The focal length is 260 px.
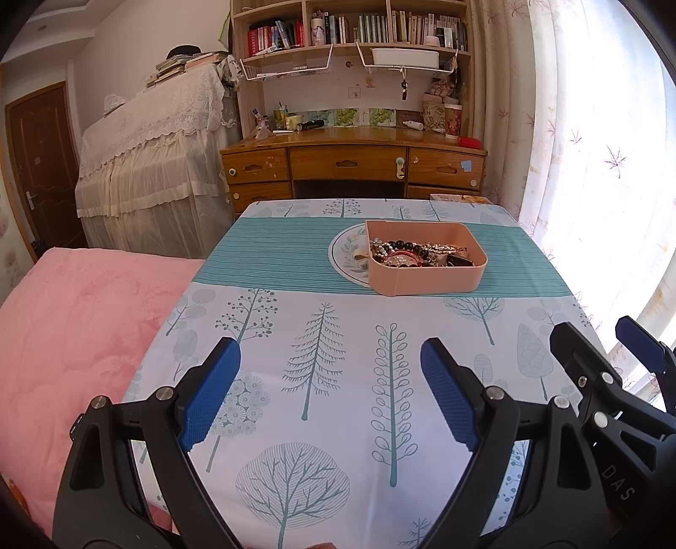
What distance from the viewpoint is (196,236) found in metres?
1.254

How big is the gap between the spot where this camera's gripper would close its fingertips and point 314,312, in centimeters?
20.5

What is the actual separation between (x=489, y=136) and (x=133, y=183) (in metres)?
1.824

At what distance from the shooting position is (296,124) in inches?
50.44

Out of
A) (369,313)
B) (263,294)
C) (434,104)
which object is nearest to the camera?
(369,313)

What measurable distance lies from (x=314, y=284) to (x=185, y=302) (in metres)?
0.209

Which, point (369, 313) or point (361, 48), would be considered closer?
point (369, 313)

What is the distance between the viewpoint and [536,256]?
15.42 inches

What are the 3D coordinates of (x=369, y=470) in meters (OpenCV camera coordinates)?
(0.033, 0.178, 0.172)

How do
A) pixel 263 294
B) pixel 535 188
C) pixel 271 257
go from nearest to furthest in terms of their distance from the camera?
pixel 263 294 → pixel 271 257 → pixel 535 188

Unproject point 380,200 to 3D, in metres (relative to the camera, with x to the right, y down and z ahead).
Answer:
(0.119, -0.155, 0.606)

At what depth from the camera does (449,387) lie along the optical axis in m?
0.079

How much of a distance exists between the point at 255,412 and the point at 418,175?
1.014 meters

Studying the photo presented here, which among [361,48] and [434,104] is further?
[434,104]

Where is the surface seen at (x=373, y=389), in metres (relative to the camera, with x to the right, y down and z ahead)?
(0.042, 0.126, 0.240)

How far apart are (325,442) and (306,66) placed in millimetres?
1627

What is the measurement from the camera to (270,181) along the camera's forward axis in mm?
1119

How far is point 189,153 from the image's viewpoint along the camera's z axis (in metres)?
1.023

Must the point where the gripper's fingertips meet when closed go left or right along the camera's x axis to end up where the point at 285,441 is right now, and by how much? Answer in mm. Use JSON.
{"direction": "left", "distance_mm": 42}

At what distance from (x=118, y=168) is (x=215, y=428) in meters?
1.676

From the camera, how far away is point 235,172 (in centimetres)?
110.5

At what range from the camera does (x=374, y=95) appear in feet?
4.127

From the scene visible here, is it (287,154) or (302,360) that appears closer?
(302,360)

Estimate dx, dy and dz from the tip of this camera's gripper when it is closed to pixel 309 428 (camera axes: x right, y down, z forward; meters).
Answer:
(-0.020, 0.119, 0.079)

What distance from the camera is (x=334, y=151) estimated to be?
0.992 m

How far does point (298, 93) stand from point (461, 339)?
5.138 ft

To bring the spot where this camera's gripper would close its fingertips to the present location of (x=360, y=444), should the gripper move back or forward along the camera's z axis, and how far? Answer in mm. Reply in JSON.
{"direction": "forward", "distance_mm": 63}
